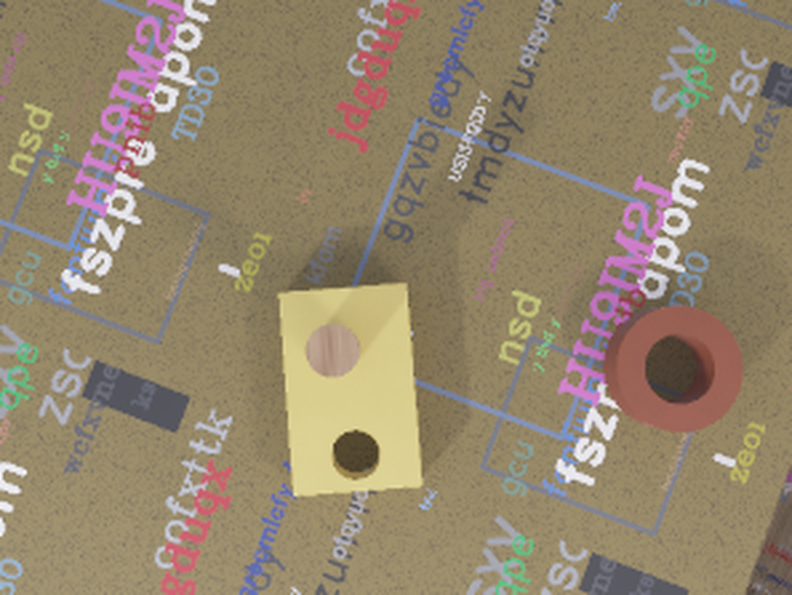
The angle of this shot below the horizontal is 86°.
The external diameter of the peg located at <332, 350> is 2.2 cm.
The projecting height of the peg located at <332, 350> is 4.0 cm.
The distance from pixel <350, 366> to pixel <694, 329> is 16.1 cm.
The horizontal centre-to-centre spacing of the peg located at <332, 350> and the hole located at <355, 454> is 4.8 cm.
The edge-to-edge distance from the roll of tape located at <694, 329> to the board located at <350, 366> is 9.2 cm.
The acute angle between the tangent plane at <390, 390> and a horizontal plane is 0°.
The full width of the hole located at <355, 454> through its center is 2.2 cm.
